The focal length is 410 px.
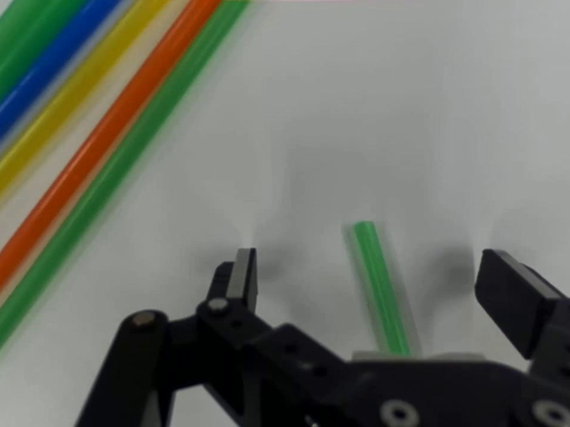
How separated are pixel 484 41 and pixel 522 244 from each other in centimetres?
7.8

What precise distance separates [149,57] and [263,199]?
6.5 centimetres

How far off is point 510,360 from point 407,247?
0.07m

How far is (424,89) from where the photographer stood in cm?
14.9

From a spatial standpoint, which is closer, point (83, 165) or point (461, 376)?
point (461, 376)

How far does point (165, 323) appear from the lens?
0.354 feet

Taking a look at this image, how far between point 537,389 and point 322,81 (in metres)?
0.11

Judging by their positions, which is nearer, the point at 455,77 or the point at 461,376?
the point at 461,376

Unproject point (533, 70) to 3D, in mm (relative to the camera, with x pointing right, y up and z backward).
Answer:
(91, 52, -148)

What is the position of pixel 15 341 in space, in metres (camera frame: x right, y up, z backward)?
(-0.110, -0.052, -0.166)

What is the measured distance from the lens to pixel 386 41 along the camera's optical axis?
146 mm

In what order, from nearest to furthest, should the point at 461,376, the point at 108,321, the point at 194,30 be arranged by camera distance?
1. the point at 461,376
2. the point at 194,30
3. the point at 108,321

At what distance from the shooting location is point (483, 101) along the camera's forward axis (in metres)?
0.15

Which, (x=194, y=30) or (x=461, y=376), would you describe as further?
(x=194, y=30)

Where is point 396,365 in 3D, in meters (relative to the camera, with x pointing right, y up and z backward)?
(0.023, -0.032, -0.085)

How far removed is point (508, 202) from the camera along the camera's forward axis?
0.16 m

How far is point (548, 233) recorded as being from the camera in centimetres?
15.9

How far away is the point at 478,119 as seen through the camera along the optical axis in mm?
151

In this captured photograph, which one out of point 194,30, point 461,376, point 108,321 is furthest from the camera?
point 108,321

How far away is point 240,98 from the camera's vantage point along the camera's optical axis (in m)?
0.15

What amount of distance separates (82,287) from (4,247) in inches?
1.25

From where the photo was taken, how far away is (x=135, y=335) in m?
0.10

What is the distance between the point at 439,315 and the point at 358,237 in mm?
47
